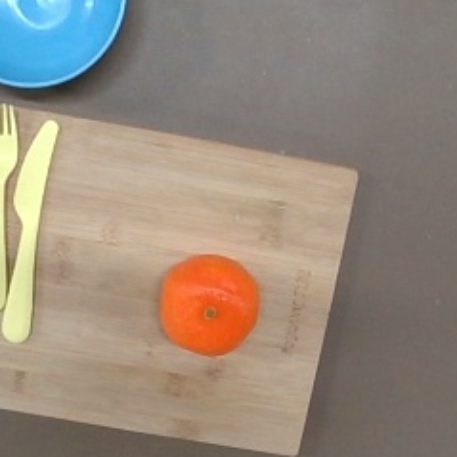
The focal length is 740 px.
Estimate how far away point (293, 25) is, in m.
0.56
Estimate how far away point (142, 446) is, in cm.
61.5
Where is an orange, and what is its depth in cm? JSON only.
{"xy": [211, 293], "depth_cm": 52.7}
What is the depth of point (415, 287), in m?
0.60
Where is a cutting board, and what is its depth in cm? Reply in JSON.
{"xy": [142, 201], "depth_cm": 57.1}
